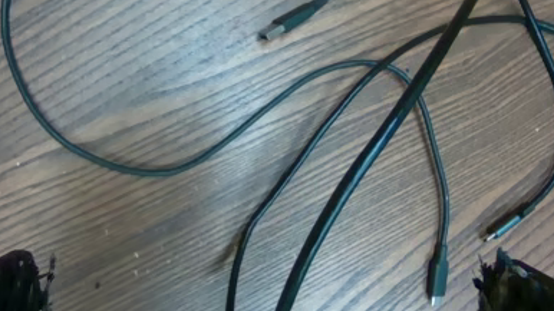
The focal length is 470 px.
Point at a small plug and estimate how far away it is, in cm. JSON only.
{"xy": [438, 268], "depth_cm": 31.0}
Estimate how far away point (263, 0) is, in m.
0.298
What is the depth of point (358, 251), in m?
0.306
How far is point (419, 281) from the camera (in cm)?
31.4
